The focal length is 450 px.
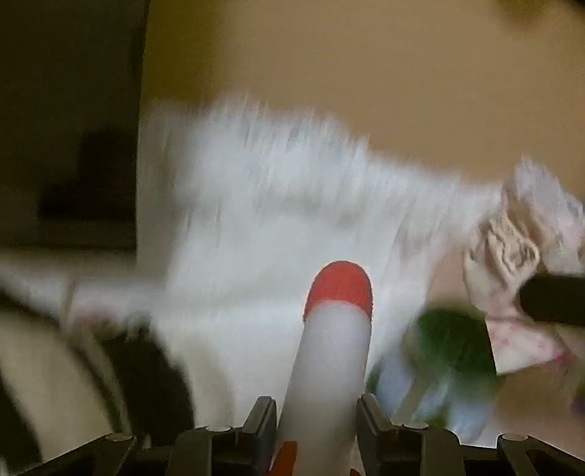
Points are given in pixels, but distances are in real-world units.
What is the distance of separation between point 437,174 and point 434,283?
103 millimetres

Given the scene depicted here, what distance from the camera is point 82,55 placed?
0.622ft

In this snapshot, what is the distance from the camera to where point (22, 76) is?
0.614 feet

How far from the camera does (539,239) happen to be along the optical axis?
179 mm

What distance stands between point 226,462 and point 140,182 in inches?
9.77

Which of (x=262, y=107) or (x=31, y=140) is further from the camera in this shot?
(x=262, y=107)

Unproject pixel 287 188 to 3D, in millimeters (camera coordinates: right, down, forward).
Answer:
(-4, -36, 325)

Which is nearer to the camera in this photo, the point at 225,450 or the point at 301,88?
the point at 225,450

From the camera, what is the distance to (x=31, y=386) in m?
0.129

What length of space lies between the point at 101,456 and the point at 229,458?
0.028 metres

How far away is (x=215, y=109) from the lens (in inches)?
12.58

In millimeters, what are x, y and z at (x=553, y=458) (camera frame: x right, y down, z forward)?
(53, 43, 73)

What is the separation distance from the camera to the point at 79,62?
7.52 inches

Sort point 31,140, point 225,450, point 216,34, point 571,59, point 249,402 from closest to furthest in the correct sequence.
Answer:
point 225,450 < point 31,140 < point 249,402 < point 216,34 < point 571,59

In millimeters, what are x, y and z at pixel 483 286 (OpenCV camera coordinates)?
(89, 21, 198)

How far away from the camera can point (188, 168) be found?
1.018ft

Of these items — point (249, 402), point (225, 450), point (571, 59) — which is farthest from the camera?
point (571, 59)

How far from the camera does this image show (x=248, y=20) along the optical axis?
1.032ft

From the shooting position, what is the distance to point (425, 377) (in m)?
0.232

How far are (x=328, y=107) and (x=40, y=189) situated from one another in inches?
9.07

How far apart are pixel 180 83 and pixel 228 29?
2.14 inches

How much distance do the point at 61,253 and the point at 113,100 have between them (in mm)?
91

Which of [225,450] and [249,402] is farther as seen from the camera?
[249,402]
